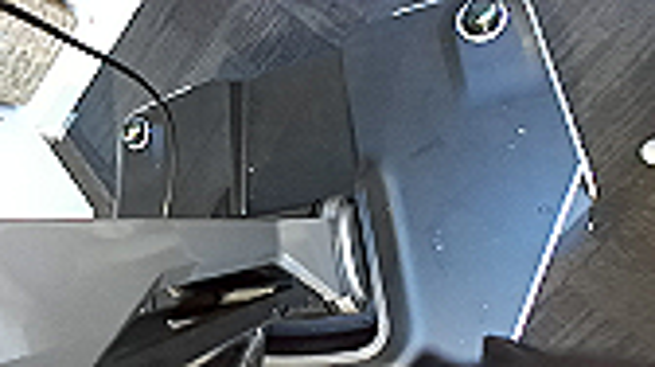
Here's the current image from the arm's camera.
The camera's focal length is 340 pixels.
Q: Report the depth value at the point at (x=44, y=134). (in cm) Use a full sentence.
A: The z-distance from the camera to the point at (x=44, y=134) is 99.0 centimeters.
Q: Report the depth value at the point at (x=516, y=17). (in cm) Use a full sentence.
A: The z-distance from the camera to the point at (x=516, y=17) is 39.8 centimeters.
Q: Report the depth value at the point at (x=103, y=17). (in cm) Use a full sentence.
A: The z-distance from the camera to the point at (x=103, y=17) is 96.5 centimeters.
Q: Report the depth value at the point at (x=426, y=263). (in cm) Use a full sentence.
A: The z-distance from the camera to the point at (x=426, y=263) is 36.8 centimeters.
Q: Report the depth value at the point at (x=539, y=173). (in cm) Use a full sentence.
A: The z-distance from the camera to the point at (x=539, y=173) is 35.8 centimeters.
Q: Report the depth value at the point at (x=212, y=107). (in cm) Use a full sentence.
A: The z-distance from the camera to the point at (x=212, y=107) is 54.5 centimeters.
